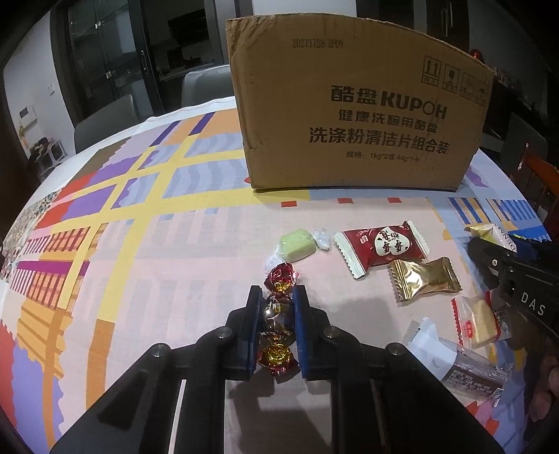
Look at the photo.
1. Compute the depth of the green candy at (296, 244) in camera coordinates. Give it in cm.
14.3 centimeters
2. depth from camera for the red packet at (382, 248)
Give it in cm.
12.4 centimeters
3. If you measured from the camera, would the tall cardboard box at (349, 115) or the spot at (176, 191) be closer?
the tall cardboard box at (349, 115)
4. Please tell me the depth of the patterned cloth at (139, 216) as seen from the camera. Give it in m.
0.195 meters
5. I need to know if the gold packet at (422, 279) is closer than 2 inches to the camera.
no
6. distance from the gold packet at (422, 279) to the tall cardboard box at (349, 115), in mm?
125 millimeters
